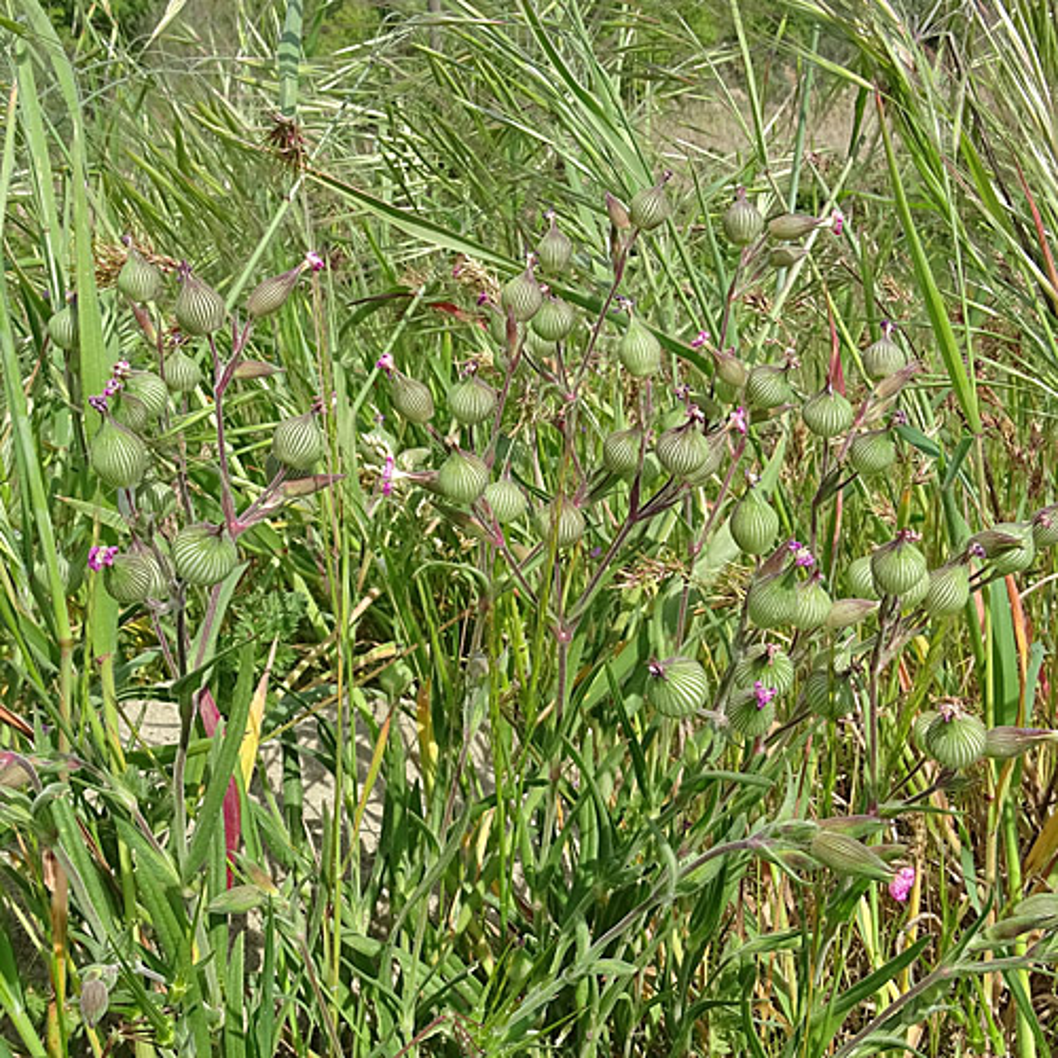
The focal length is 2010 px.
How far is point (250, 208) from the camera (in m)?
0.66
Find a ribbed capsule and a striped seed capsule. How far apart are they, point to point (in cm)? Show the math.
Ribbed capsule: pixel (117, 455), depth ≈ 47.0 cm
Striped seed capsule: pixel (204, 555), depth ≈ 47.1 cm
Gap across the image ≈ 3.1 cm
Depth gap = 47.1 − 47.0 = 0.1 cm
Straight-line distance = √(gap across the image² + depth gap²) = √(3.1² + 0.1²) = 3.1 cm
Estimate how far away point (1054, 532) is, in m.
0.52
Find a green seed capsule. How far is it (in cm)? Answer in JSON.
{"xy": [754, 523], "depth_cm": 51.0}
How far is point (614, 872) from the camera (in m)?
0.54
